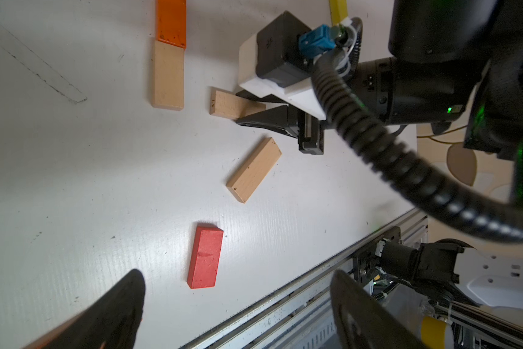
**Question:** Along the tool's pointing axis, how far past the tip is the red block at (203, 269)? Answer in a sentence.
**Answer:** The forward offset of the red block at (203, 269) from the gripper's fingertips along the gripper's axis is 92 millimeters.

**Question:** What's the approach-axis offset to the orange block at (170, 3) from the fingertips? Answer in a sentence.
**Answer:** In the gripper's forward direction, the gap from the tips to the orange block at (170, 3) measures 190 millimeters.

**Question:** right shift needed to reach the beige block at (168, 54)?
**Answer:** No.

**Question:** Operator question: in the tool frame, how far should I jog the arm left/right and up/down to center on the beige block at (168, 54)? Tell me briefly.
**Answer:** Go 69 millimeters left and 87 millimeters up.

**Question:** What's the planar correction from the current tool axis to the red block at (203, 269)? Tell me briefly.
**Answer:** You'd move 38 millimeters left and 112 millimeters down.

